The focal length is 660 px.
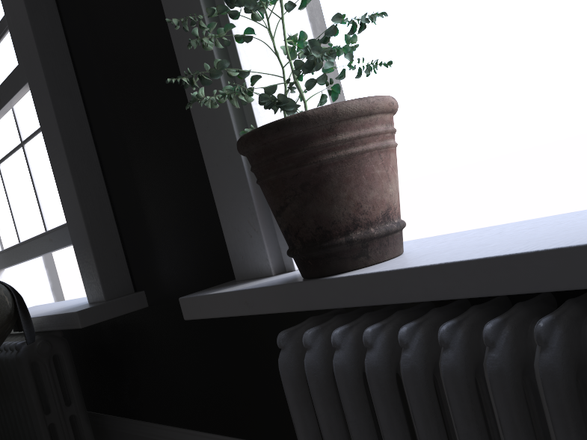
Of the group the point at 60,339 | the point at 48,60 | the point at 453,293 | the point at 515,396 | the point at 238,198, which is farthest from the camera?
the point at 60,339

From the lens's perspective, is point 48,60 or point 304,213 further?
point 48,60

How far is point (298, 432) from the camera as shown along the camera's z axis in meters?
1.42

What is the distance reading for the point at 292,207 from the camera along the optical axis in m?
1.41

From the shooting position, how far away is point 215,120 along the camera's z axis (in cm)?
184

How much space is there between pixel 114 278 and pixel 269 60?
1.21 meters

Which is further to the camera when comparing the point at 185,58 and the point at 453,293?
the point at 185,58

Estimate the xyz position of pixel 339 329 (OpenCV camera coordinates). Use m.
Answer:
(0.09, 0.22, 1.31)

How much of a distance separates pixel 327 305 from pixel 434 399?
0.33 metres

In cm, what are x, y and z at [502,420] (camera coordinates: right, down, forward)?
(32, 31, 102)

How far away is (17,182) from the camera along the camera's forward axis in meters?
3.41

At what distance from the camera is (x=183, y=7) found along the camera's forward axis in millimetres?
1841

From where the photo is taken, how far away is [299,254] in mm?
1437

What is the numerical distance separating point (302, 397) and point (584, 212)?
70cm

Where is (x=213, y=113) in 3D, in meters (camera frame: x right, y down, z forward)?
(-0.22, -0.30, 1.84)

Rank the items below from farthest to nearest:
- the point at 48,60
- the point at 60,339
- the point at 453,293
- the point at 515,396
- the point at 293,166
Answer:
the point at 60,339 → the point at 48,60 → the point at 293,166 → the point at 453,293 → the point at 515,396

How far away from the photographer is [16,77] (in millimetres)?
2917

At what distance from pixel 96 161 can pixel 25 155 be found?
73 cm

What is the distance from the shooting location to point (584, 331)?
3.28ft

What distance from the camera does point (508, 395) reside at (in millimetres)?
1022

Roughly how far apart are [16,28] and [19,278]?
6.19 ft

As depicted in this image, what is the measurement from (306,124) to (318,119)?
0.03 meters
